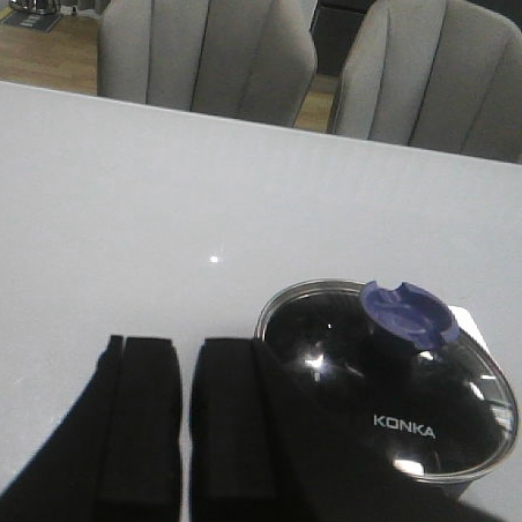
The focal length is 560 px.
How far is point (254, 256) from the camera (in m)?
0.622
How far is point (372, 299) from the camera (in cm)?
36.2
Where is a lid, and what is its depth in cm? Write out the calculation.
Position in the image: (386, 359)
Edges: (304, 283), (498, 462)
Span in pixels = sqrt((498 - 304)^2 + (462 - 283)^2) = 264 px
Real span: about 17.1 cm
Distance = focal length * real span / span in pixels = 560 * 17.1 / 264 = 36.3 cm
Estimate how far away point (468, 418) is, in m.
0.354
